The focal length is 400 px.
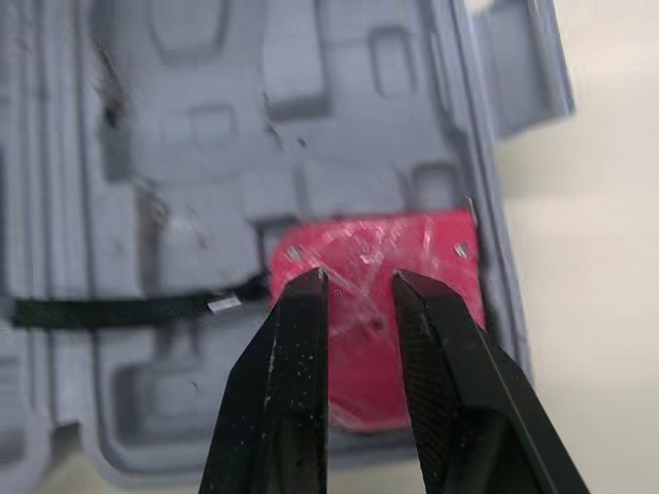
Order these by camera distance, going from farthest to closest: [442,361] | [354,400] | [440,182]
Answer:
[440,182] → [354,400] → [442,361]

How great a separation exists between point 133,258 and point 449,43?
0.373 ft

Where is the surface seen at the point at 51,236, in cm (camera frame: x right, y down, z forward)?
(-7.8, -0.5, 11.1)

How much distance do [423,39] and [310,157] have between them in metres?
0.053

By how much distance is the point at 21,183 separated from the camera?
11.2 centimetres

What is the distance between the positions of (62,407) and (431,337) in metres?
0.101

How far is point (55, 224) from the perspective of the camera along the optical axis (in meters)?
0.112

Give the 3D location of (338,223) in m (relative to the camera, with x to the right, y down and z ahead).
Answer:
(0.002, -0.008, 0.111)

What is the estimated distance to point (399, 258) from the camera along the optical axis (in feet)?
0.354

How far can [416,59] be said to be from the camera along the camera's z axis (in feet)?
0.411

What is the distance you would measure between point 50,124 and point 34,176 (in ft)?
0.053

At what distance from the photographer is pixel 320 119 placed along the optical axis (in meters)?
0.124

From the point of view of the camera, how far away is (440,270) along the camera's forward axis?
0.108 meters

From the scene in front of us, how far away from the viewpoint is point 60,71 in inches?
4.65

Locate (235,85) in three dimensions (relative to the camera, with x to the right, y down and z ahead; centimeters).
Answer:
(-3.0, -5.4, 12.8)

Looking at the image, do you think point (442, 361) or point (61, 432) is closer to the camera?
point (442, 361)

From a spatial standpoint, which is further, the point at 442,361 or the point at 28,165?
the point at 28,165

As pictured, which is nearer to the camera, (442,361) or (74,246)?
(442,361)

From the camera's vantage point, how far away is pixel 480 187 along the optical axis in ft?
0.378

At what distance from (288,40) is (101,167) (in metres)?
0.069

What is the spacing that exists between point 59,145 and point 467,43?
12.3 cm

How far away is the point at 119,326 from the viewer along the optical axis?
108 millimetres

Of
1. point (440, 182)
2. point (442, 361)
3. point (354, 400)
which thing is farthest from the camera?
point (440, 182)
